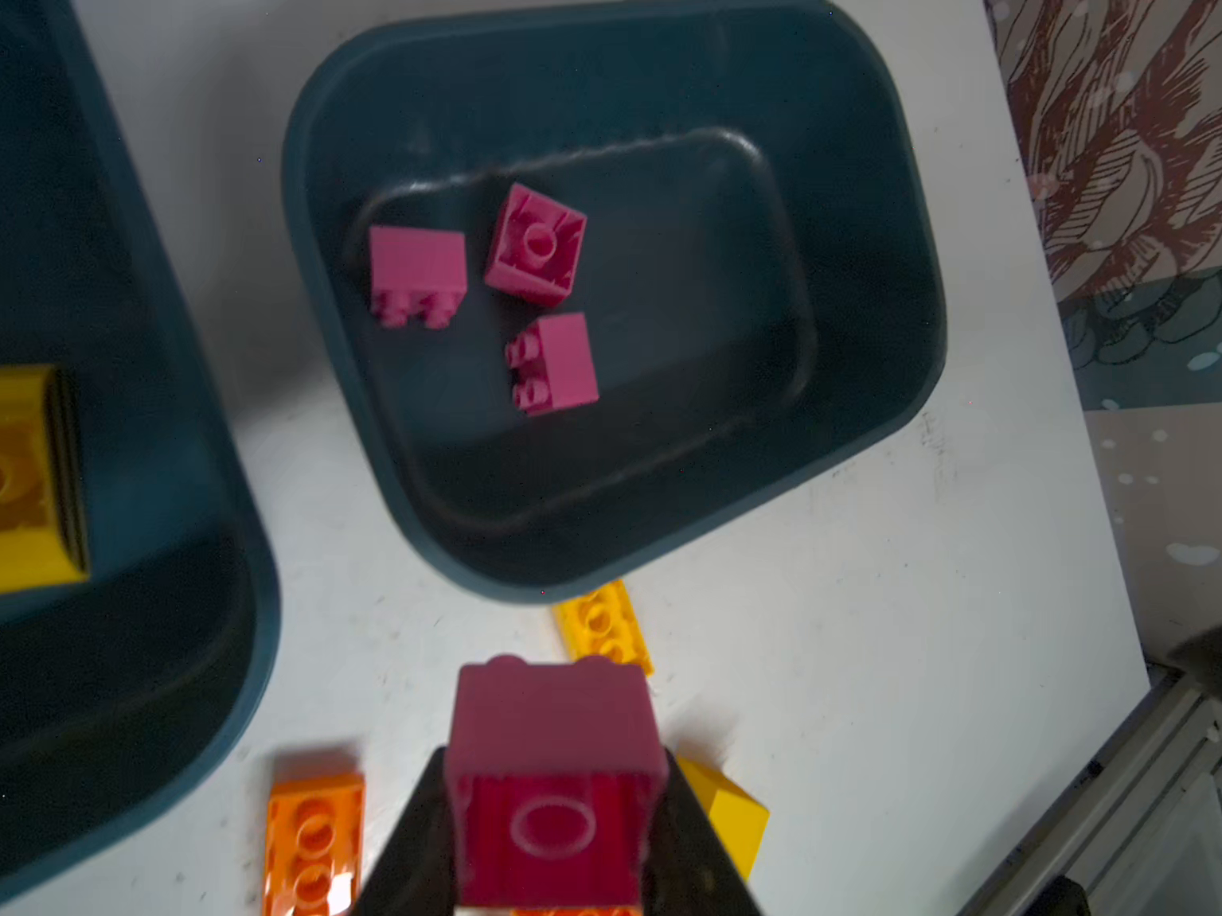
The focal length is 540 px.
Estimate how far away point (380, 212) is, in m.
0.203
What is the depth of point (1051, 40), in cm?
37.1
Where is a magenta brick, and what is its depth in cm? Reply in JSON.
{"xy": [548, 356], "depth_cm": 19.7}
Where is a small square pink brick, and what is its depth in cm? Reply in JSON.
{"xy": [538, 233], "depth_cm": 20.9}
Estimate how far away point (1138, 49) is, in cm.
33.6
